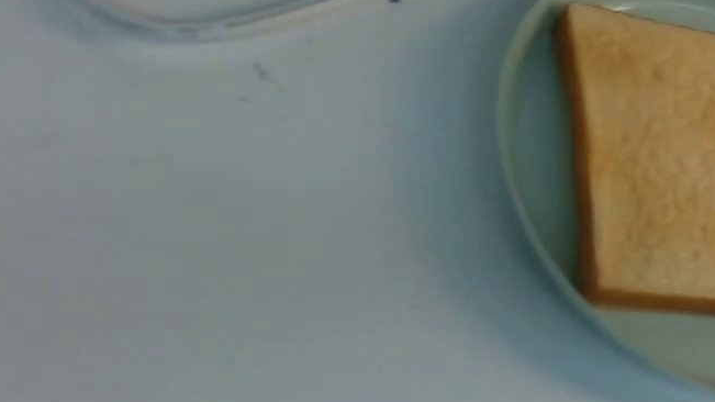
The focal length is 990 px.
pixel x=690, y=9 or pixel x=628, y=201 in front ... Pixel x=628, y=201
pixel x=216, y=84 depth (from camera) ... 34.1 centimetres
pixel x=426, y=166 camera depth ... 34.5 centimetres
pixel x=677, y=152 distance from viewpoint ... 34.0 centimetres
